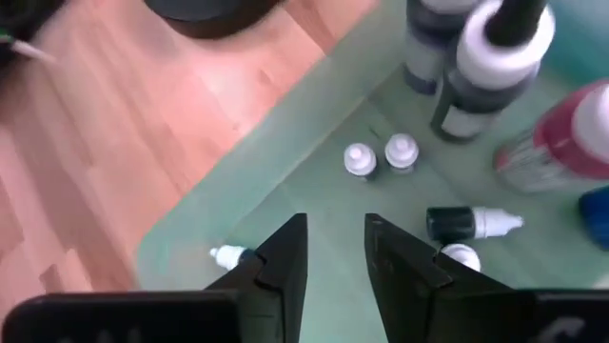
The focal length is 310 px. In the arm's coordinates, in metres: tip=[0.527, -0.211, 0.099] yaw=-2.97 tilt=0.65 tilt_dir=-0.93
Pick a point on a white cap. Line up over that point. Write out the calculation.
White cap: at (496, 222)
Where the gripper would land: (375, 231)
Offset right in the image ≈ 0.068 m
Offset up in the image ≈ 0.004 m
Image right, in the arm's axes = (cos(yaw), sin(yaw)) = (cos(-2.97), sin(-2.97)) = (-0.985, -0.171)
Image up, in the arm's axes = (-sin(yaw), cos(yaw)) = (0.171, -0.985)
Move = offset right × image right + offset up × image up = 0.068 × (-0.985, -0.171) + 0.004 × (0.171, -0.985) = (-0.066, -0.016) m
Target = tip + move = (0.527, -0.211) + (-0.066, -0.016) = (0.461, -0.227) m
Length of the move = √((-0.066)² + (-0.016)²) = 0.068 m
Lined up to begin with (within 0.02 m)? 0.068 ≥ 0.02, so no
